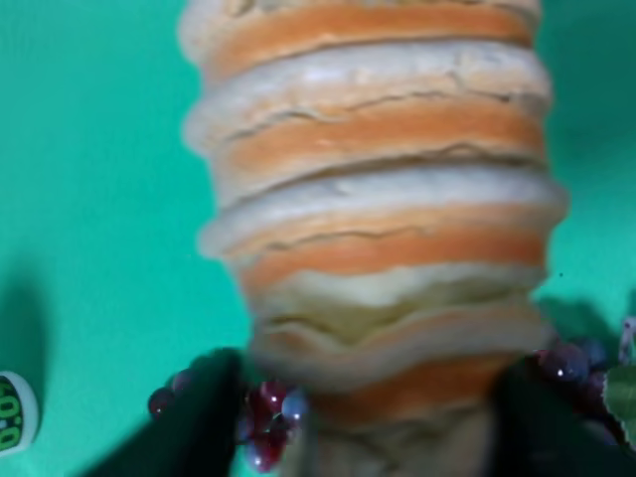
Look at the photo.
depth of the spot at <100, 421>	36.3 centimeters
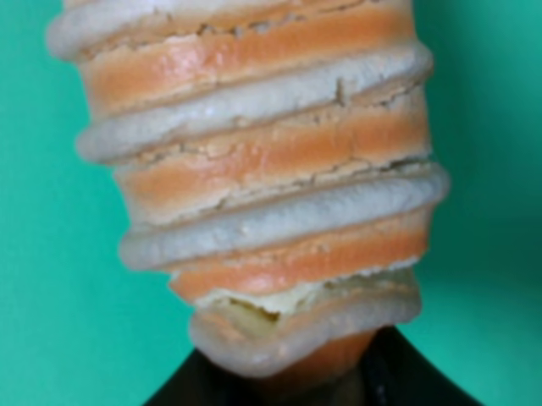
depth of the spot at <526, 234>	23.4 centimeters
